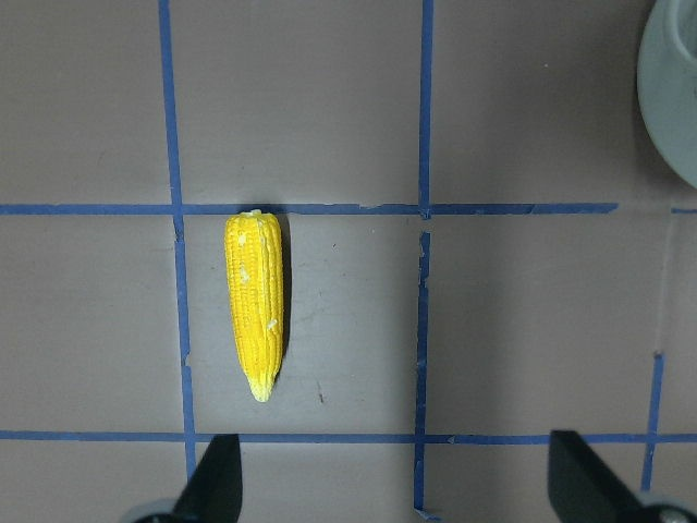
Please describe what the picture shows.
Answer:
The picture shows a yellow ear of corn lying on a grey surface marked with a grid of blue lines, with part of a pale, rounded object at the upper right and dark gripper fingers at the lower edge.
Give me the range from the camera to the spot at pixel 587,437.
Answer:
18.2 inches
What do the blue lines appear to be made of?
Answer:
Adhesive tape
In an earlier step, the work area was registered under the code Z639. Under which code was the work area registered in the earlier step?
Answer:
The work area was registered under the code Z639.
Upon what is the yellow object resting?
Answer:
On a grey surface
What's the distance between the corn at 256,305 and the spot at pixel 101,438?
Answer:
8.5 inches
